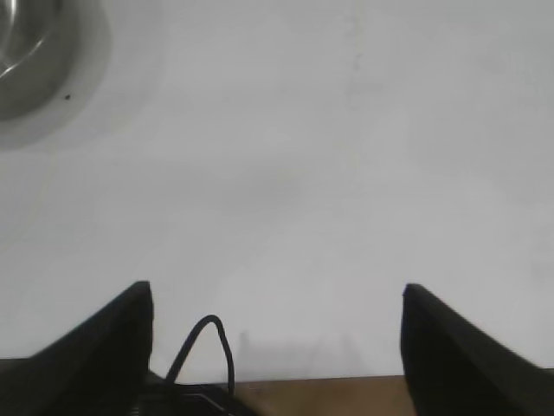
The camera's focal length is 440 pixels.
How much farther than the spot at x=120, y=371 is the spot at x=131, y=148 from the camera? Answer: 12.1 in
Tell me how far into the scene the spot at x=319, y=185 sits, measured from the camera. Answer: 15.1 in
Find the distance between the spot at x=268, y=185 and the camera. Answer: 15.1 in
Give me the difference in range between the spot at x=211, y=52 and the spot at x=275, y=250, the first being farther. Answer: 4.5 in
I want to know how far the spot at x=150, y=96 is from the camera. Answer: 17.2 in
